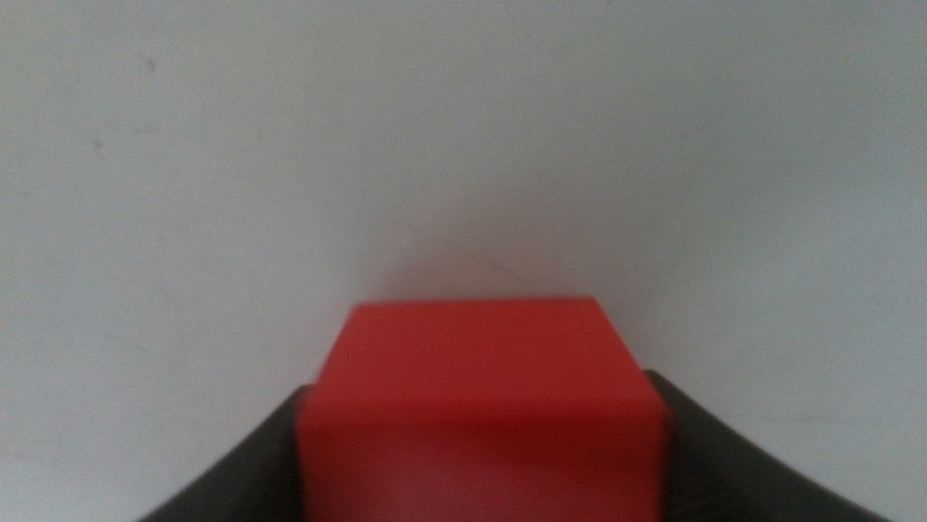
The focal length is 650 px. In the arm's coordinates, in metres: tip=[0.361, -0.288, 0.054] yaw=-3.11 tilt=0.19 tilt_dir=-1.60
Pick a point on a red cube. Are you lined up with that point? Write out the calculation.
Red cube: at (483, 406)
Going straight down, the gripper lands at: (491, 422)
Offset right in the picture: about -0.002 m
Offset up in the picture: about 0.010 m
Picture right, in the arm's axes = (cos(yaw), sin(yaw)) = (cos(-3.11), sin(-3.11)) = (-1.000, -0.032)
Picture up, in the arm's axes = (-sin(yaw), cos(yaw)) = (0.032, -1.000)
Move = offset right * picture right + offset up * picture up = -0.002 * (-1.000, -0.032) + 0.010 * (0.032, -1.000) = (0.002, -0.010) m
Goal = tip + move = (0.361, -0.288) + (0.002, -0.010) = (0.363, -0.298) m
Length of the move = sqrt(0.002^2 + (-0.010)^2) = 0.010 m
Lined up (within 0.02 m)? 0.010 < 0.02, so yes
